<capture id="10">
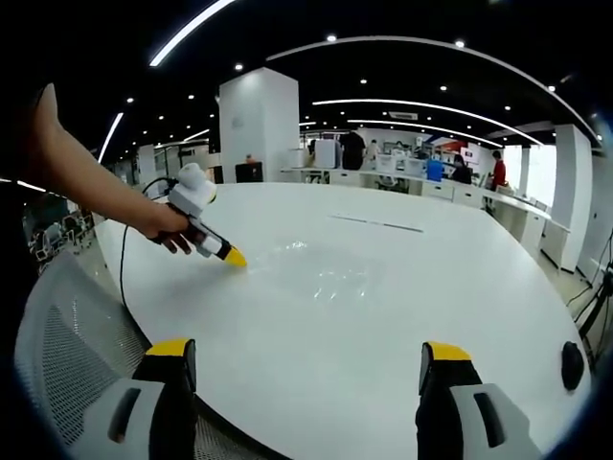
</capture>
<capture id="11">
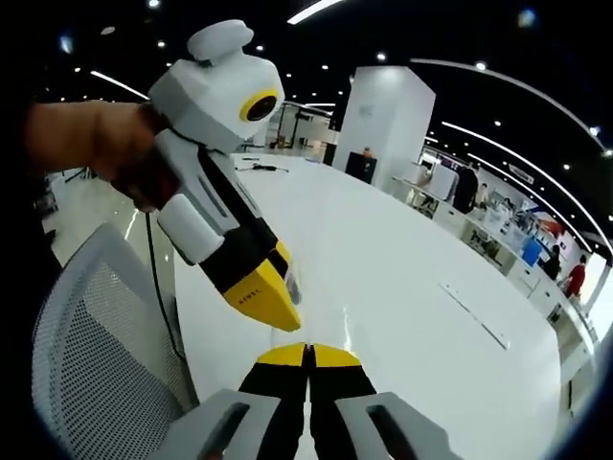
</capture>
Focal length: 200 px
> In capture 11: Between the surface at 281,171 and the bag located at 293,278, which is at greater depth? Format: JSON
{"answer": "surface at 281,171"}
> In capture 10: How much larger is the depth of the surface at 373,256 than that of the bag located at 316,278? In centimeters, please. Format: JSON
{"answer_cm": 6.5}
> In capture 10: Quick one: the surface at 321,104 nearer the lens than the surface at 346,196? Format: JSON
{"answer": false}
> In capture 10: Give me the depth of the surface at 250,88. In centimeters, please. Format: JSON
{"answer_cm": 190.9}
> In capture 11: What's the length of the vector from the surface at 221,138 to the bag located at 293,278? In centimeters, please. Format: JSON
{"answer_cm": 10.9}
